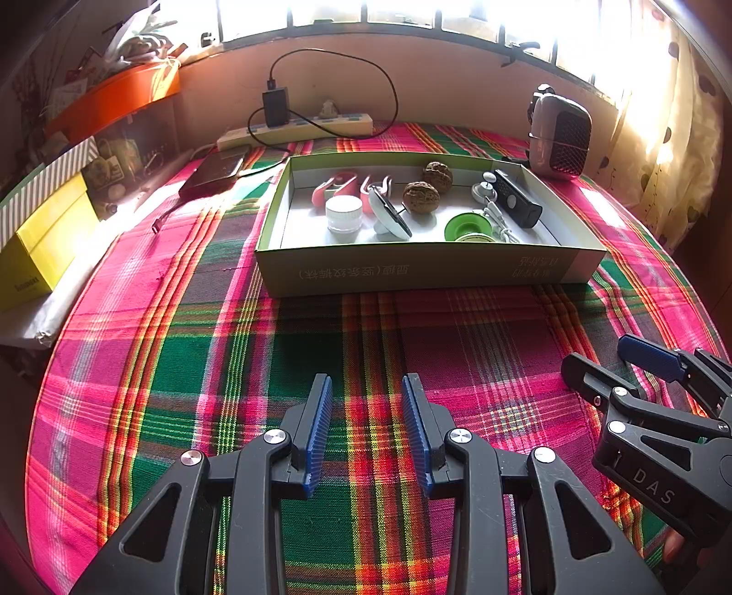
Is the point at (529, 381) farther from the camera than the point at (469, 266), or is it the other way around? the point at (469, 266)
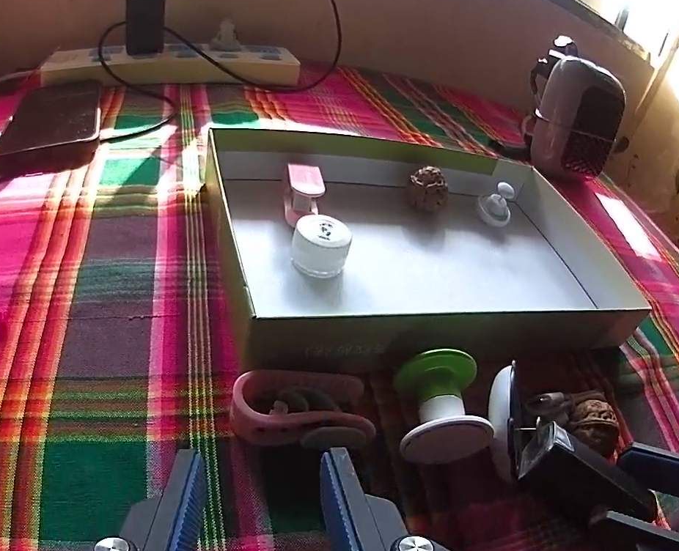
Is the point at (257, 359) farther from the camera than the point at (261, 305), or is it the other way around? the point at (261, 305)
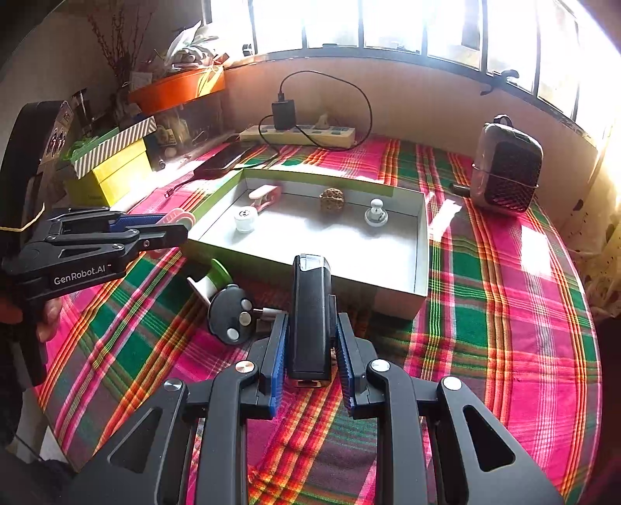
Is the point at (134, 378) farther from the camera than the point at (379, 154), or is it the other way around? the point at (379, 154)
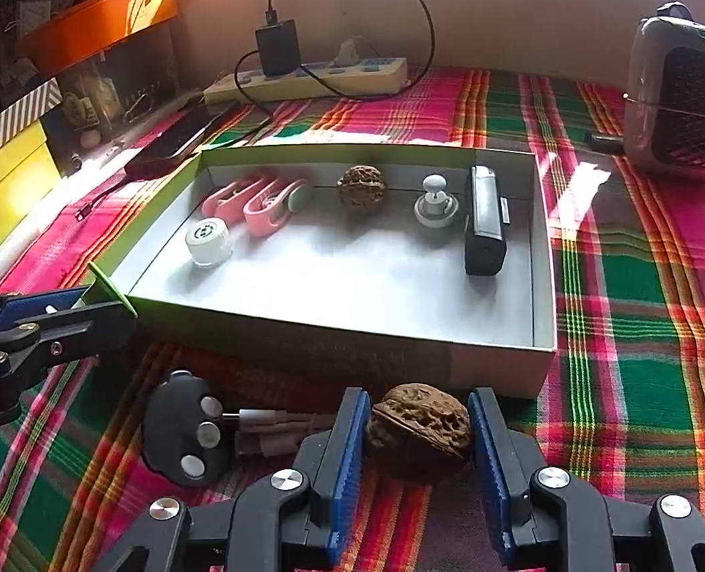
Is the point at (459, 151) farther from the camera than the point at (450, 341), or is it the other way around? the point at (459, 151)
